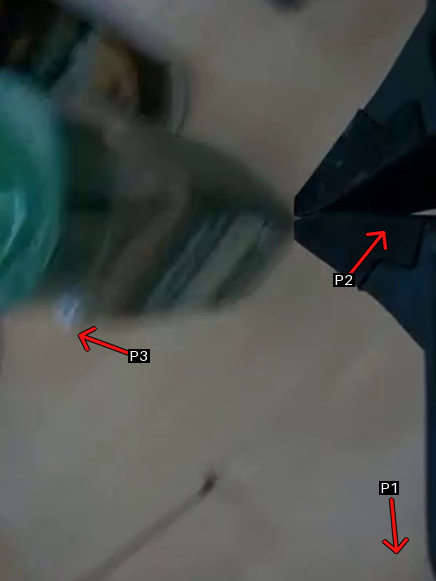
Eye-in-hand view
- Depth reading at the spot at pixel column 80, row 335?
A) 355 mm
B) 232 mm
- B)
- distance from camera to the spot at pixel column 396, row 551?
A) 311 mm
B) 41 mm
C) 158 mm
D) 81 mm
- A)
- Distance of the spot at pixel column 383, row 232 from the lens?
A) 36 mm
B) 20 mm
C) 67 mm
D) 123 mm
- C)
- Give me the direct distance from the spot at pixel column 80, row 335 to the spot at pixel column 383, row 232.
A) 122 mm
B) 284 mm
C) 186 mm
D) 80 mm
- C)
